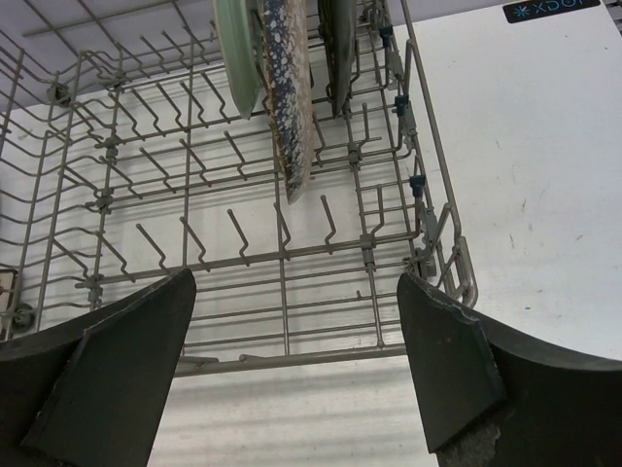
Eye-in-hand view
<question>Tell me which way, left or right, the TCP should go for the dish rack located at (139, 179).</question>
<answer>left</answer>
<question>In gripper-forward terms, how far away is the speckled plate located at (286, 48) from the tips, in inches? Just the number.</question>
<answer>4.9</answer>
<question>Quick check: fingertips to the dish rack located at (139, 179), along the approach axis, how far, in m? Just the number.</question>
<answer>0.287</answer>
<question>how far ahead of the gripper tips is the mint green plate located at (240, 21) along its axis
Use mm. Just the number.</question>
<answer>272</answer>
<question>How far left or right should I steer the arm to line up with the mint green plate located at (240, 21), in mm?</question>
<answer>57 left</answer>
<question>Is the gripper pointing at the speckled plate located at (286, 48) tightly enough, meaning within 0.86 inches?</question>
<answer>Nope.</answer>
